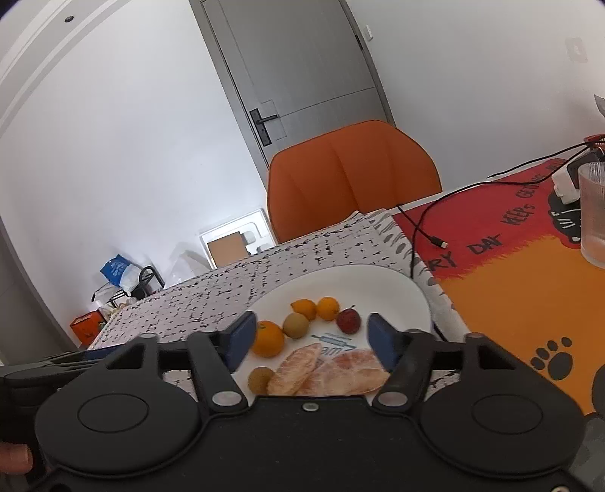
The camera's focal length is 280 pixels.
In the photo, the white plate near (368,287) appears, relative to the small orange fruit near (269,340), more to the right.
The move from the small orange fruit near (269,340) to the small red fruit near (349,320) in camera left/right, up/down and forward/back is 78 mm right, 22 mm up and 2 mm back.
